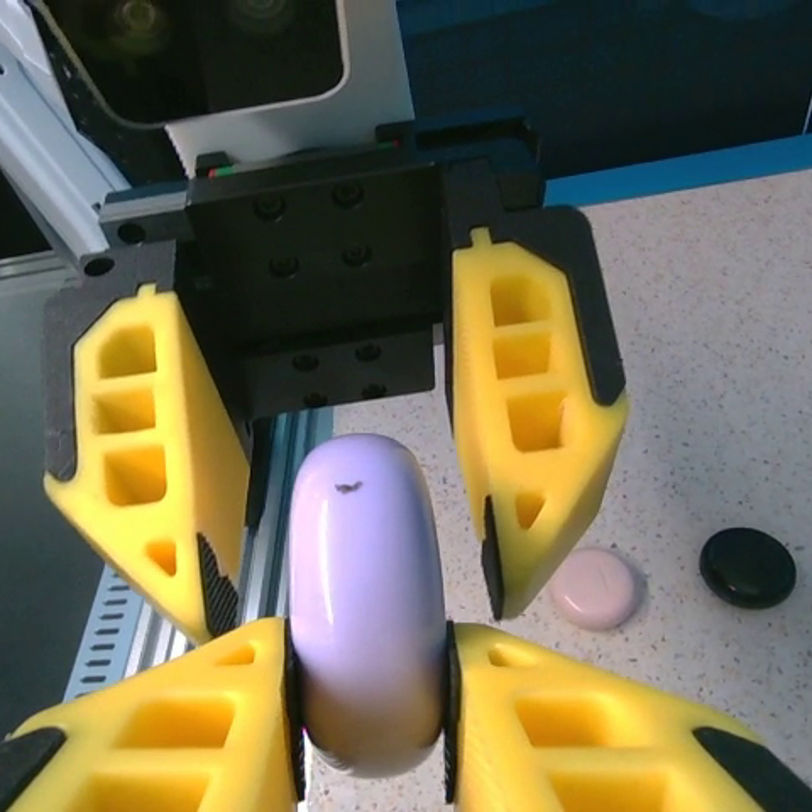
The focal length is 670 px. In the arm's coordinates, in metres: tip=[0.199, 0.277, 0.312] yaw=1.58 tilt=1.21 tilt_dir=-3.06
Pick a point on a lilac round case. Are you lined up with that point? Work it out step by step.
Lilac round case: pixel (367, 592)
Going straight down, the gripper lands at: (374, 658)
Offset right in the picture ≈ 0.003 m
Offset up in the picture ≈ 0.001 m
Picture right, in the arm's axes = (cos(yaw), sin(yaw)) = (cos(1.58), sin(1.58)) = (-0.009, 1.000)
Picture up, in the arm's axes = (-sin(yaw), cos(yaw)) = (-1.000, -0.009)
Move = offset right · picture right + offset up · picture up = 0.003 · (-0.009, 1.000) + 0.001 · (-1.000, -0.009) = (-0.001, 0.003) m
New position = tip + move = (0.199, 0.277) + (-0.001, 0.003) = (0.198, 0.280) m
Distance to move = √((-0.001)² + 0.003²) = 0.003 m
Lined up (within 0.02 m)? 0.003 < 0.02, so yes
